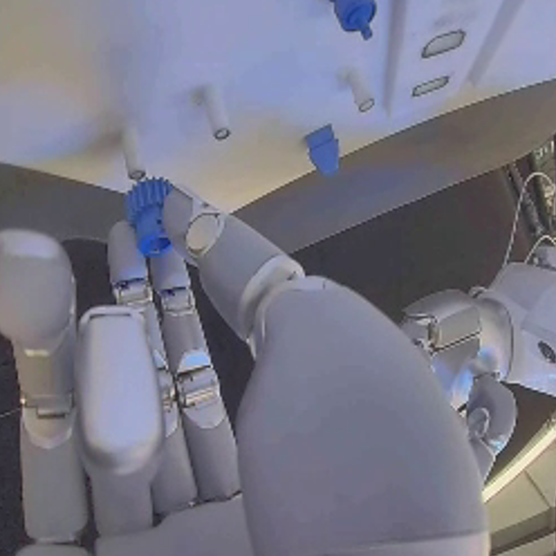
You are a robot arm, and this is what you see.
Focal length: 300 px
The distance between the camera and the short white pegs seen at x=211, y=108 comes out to 122 millimetres.
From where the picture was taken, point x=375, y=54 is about 137 millimetres away.
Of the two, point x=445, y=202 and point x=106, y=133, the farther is point x=445, y=202.
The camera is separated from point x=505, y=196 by 649 millimetres.
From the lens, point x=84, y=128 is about 106 millimetres away.
